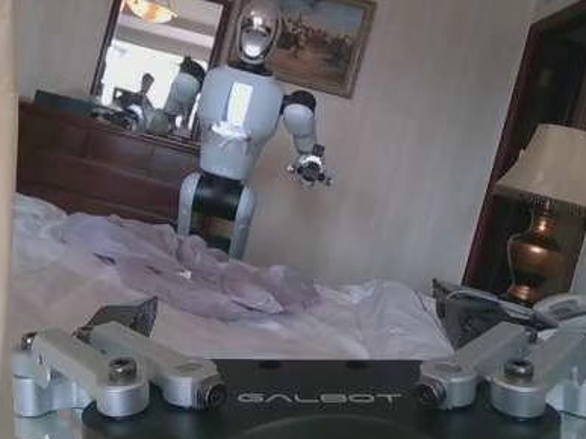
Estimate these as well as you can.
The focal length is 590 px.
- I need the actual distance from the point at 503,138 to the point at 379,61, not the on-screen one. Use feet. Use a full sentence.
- The direct distance between the point at 503,138 and the point at 379,61 works out to 2.9 ft.
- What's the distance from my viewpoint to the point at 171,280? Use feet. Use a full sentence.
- From the viewpoint of this photo, the point at 171,280 is 3.8 ft away.
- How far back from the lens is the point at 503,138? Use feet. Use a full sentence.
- Looking through the camera, the point at 503,138 is about 11.9 ft away.
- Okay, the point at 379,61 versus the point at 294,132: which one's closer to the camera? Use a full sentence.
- Weighing the point at 379,61 against the point at 294,132 for camera distance, the nearer is the point at 294,132.
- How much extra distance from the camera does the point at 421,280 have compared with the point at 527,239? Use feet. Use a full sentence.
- In this image, the point at 421,280 is behind the point at 527,239 by roughly 4.4 ft.
